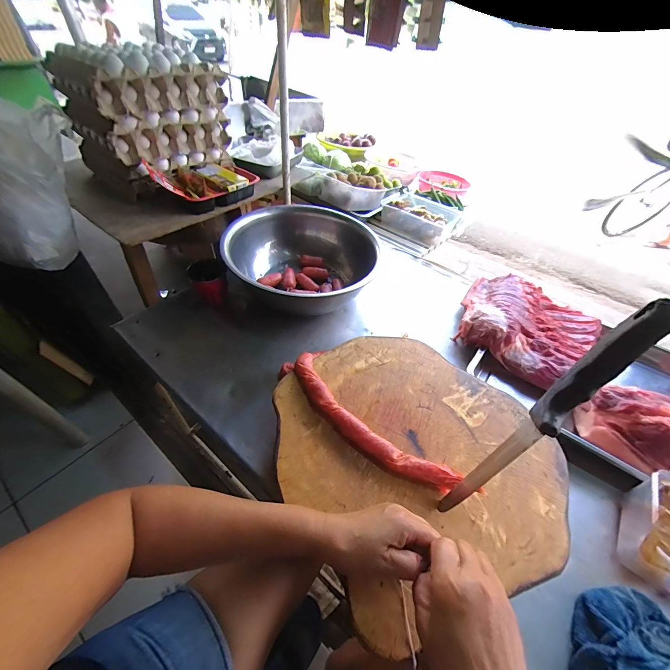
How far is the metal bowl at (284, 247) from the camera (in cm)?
76.1
